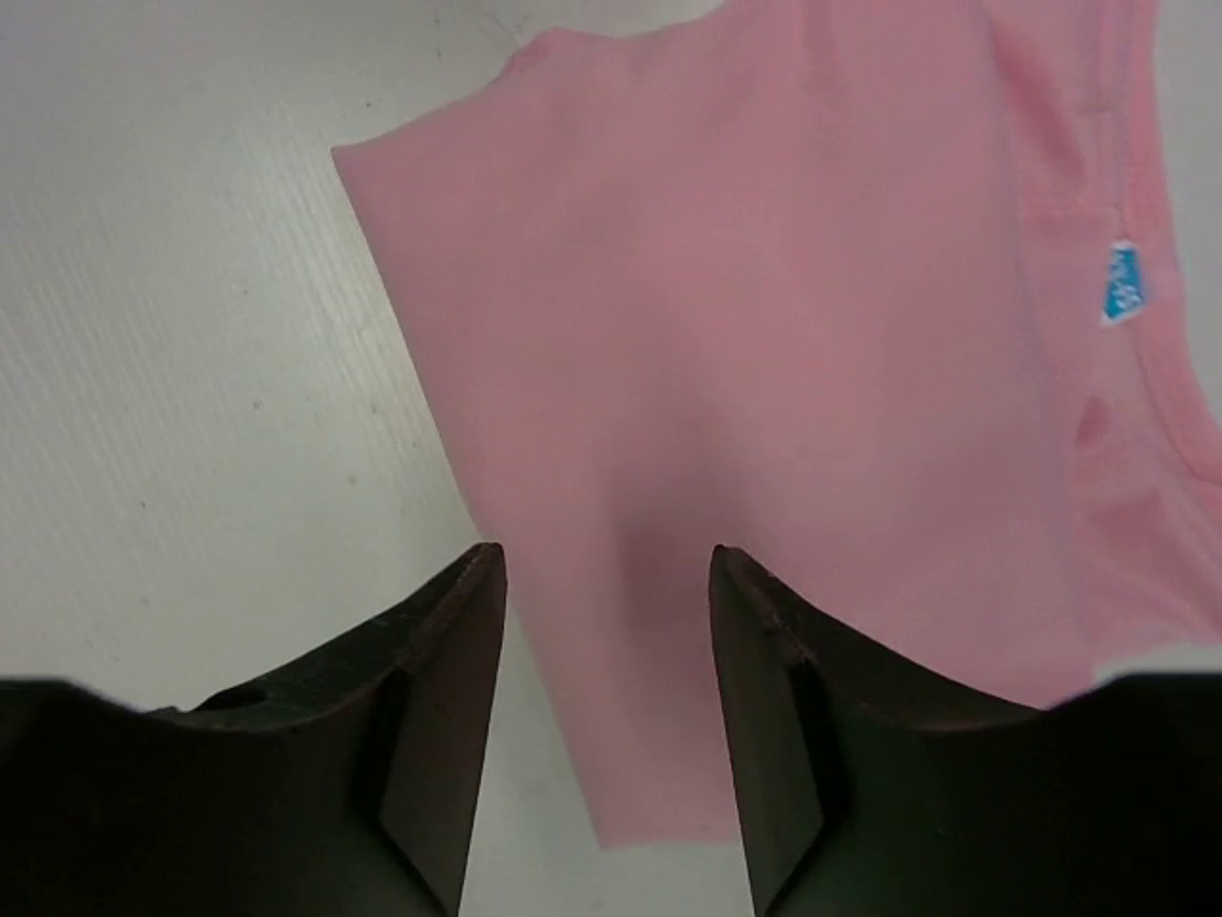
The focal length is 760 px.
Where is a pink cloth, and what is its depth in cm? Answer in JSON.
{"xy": [749, 276], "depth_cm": 20.6}
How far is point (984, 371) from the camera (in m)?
0.23
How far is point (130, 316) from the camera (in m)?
0.25
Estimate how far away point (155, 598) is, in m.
0.27
